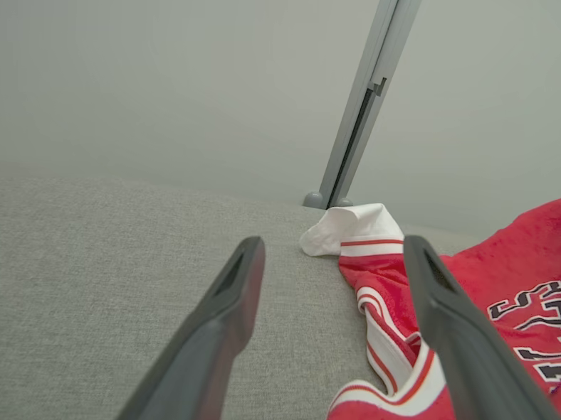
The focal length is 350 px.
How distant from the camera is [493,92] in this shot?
0.657 metres

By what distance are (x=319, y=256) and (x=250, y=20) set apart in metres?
0.450

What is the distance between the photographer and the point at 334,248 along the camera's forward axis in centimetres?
30.9

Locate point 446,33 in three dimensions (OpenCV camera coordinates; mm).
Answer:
(301, -325, 603)

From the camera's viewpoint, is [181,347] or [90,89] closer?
[181,347]

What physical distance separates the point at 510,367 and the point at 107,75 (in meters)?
0.699

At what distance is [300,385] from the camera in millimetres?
200

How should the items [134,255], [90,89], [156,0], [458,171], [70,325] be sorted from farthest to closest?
1. [458,171]
2. [90,89]
3. [156,0]
4. [134,255]
5. [70,325]

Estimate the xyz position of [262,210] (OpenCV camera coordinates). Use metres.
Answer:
(-0.018, 0.001, 0.394)

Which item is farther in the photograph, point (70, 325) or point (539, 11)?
point (539, 11)

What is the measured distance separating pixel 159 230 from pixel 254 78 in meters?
0.412

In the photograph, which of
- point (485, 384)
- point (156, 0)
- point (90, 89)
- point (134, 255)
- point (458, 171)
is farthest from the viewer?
point (458, 171)

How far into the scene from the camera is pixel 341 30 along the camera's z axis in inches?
23.64

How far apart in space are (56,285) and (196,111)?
478 mm

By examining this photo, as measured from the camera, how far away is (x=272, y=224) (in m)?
0.366

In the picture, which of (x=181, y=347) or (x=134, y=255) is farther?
(x=134, y=255)

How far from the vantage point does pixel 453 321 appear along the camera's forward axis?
0.222ft

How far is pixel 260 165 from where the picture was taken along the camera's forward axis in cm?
72.0

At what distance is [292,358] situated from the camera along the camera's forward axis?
0.214 meters

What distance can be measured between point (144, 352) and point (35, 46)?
0.596 meters

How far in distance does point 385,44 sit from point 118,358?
62.7cm

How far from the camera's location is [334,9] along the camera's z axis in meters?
0.584

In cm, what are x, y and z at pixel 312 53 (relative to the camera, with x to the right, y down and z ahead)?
(5.7, -27.3, 61.8)
